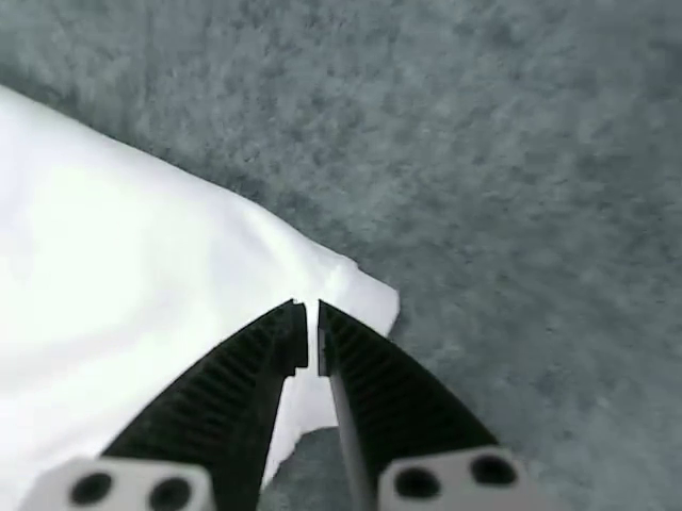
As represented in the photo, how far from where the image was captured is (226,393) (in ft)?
0.312

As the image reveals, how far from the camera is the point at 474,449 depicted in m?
0.081

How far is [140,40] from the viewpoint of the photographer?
0.137 metres

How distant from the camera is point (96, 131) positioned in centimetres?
14.4

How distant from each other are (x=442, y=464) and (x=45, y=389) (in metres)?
0.151

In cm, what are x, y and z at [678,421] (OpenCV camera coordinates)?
(14.2, 7.1, 19.9)

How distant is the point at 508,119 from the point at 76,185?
13.5cm

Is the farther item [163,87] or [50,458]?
[50,458]

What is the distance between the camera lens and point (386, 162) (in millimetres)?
153

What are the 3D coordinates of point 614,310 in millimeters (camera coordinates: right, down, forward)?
(102, 22, 178)

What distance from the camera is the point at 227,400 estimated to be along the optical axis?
93 mm

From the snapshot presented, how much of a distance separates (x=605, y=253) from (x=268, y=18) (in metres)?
0.136

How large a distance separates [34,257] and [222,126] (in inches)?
2.91

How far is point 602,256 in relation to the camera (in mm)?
170

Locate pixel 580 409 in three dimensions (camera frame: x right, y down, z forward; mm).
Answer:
(97, 63, 192)

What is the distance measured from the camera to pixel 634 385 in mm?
190

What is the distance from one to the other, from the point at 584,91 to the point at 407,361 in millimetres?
105

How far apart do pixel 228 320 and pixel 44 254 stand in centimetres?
6.2

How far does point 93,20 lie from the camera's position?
13.5cm

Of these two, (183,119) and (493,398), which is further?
(493,398)
